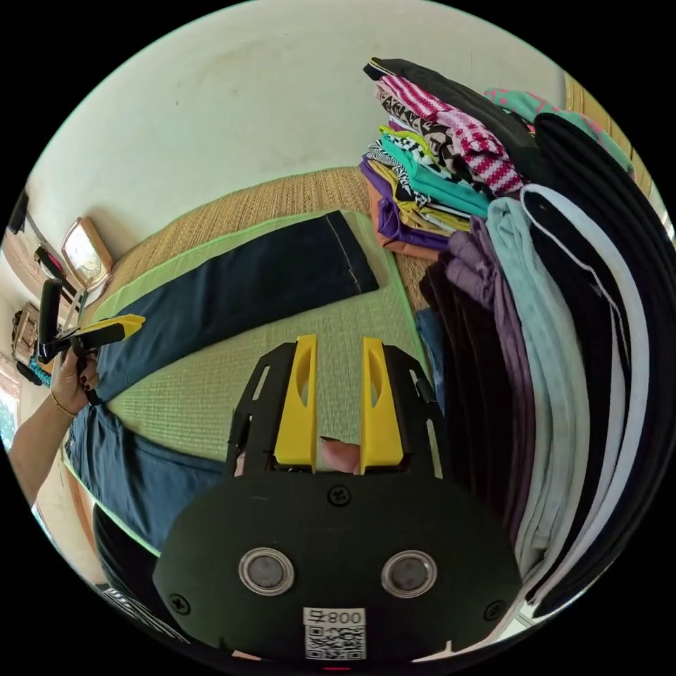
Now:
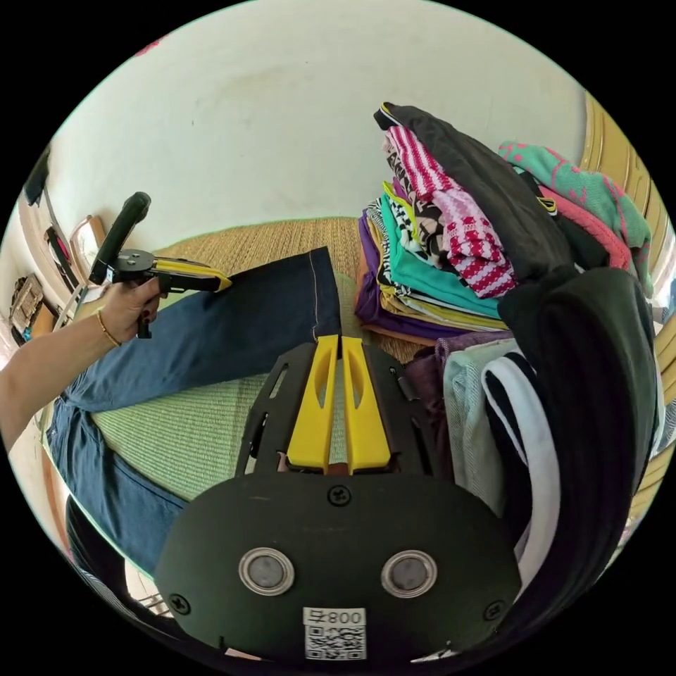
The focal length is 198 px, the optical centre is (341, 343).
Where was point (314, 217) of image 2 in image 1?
[312, 171]
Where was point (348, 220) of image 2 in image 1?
[348, 168]
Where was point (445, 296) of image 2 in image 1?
[461, 204]
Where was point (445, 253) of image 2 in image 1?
[458, 155]
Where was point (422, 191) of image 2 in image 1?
[427, 114]
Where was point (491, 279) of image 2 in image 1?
[500, 174]
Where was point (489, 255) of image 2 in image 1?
[495, 150]
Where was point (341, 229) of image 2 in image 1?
[342, 177]
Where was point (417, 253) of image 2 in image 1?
[430, 166]
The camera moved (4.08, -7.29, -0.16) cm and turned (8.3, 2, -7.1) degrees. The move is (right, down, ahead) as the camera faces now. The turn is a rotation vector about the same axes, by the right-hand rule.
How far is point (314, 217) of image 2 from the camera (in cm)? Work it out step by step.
In image 1: (312, 171)
Lens distortion: too large to triangulate
Estimated depth: about 54.2 cm
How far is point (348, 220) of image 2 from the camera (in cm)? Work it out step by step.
In image 1: (348, 168)
Lens distortion: too large to triangulate
Estimated depth: about 52.8 cm
